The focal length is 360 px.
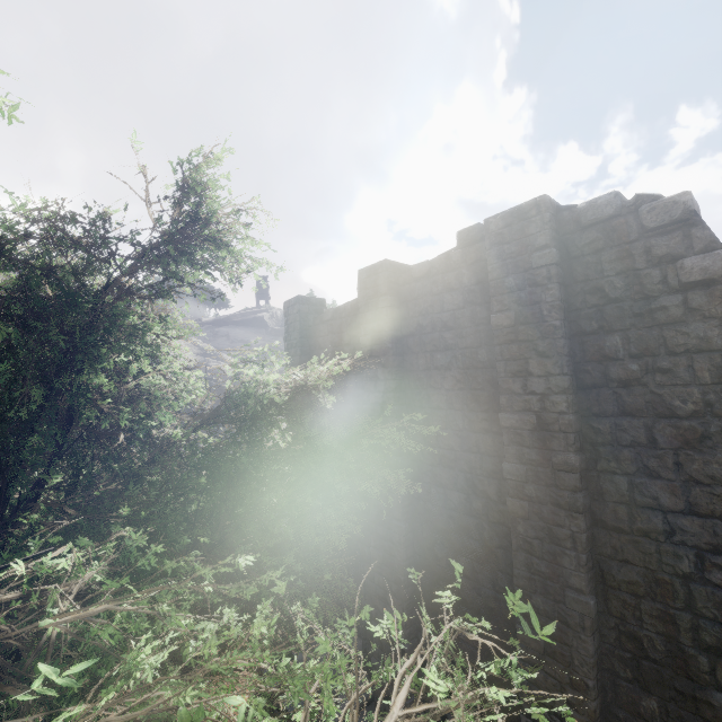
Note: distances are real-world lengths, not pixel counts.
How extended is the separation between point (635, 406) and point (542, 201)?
3.93 m

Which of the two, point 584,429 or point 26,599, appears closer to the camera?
point 26,599

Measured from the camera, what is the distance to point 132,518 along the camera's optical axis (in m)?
3.59

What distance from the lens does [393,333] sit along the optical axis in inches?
384

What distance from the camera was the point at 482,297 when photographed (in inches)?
316

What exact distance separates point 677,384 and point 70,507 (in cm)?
817

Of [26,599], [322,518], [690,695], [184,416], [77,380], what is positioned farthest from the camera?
[690,695]

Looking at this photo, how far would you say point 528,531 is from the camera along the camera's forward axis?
675cm

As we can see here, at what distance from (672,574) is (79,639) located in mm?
7374

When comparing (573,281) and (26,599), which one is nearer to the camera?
(26,599)

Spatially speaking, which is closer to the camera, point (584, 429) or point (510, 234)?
point (584, 429)

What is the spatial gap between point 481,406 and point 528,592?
141 inches

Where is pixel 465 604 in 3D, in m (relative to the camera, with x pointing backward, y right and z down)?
(-8.21, 2.37, 5.53)

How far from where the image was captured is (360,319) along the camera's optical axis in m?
10.7

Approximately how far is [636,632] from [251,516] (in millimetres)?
6468

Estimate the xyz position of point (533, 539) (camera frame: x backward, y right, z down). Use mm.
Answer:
(-6680, 3183, 3309)

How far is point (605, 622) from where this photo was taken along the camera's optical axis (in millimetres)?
6113

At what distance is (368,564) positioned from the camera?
10.9 meters

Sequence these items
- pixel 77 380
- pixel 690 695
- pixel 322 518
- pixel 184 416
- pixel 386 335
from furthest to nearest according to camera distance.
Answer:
pixel 386 335
pixel 690 695
pixel 184 416
pixel 322 518
pixel 77 380

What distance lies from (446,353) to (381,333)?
6.60 feet

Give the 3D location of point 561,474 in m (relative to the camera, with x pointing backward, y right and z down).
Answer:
(-6.32, 3.51, 1.98)

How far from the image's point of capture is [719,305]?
5.12 m

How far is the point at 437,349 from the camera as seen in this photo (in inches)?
353
